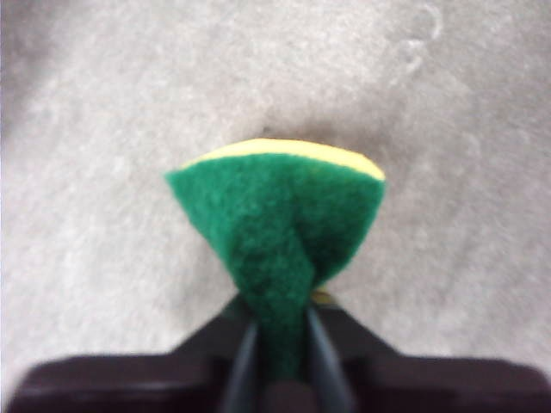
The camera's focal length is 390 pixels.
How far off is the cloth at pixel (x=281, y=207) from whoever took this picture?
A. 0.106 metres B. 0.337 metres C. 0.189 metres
A
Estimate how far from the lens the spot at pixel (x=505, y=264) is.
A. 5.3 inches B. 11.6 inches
A
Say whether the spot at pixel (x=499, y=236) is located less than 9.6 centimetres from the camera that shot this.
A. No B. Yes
A
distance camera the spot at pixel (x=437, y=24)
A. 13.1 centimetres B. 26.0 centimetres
A
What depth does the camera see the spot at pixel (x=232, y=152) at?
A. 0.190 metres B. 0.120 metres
B
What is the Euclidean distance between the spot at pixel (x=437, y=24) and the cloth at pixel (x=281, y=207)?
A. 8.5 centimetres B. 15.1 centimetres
A
